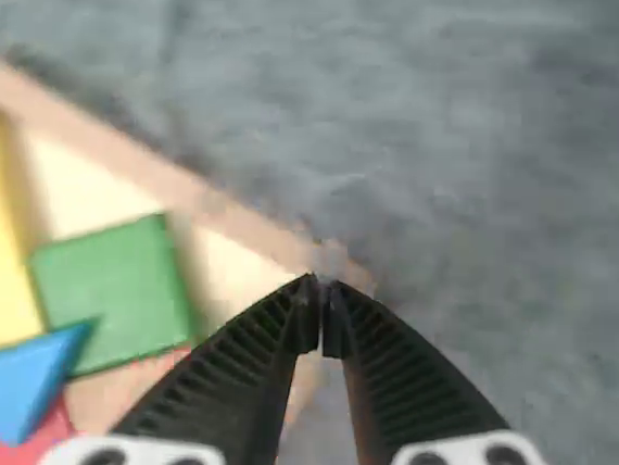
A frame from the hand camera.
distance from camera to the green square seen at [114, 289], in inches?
5.3 inches

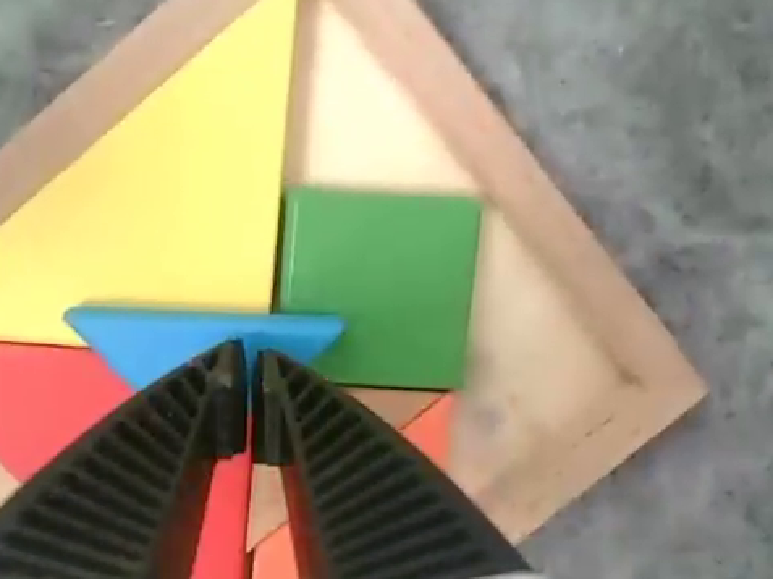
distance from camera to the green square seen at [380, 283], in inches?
5.4 inches

